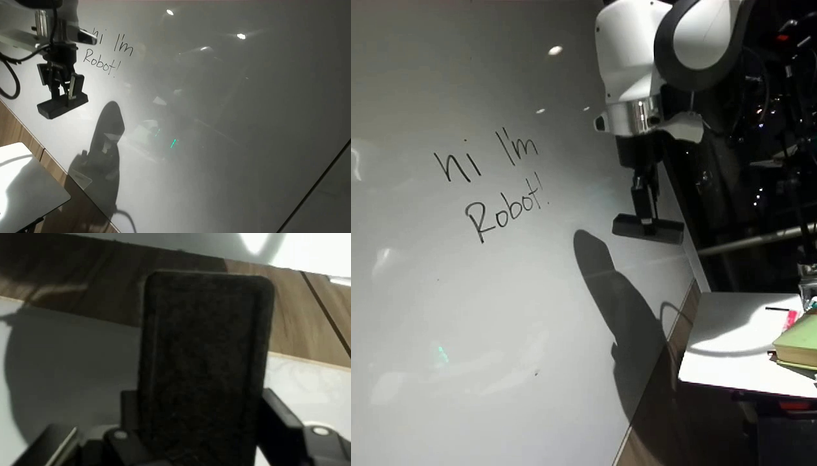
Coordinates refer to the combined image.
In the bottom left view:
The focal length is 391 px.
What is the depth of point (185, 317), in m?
0.160
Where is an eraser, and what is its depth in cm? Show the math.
Position in the image: (209, 363)
Edge pixels: (138, 377), (263, 389)
Apparent size = sqrt((263 - 138)**2 + (389 - 377)**2) = 126 px
Actual size ~ 5.1 cm
Depth = focal length * actual size / apparent size = 391 * 5.1 / 126 = 15.8 cm
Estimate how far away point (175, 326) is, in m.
0.160
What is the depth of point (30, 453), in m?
0.112
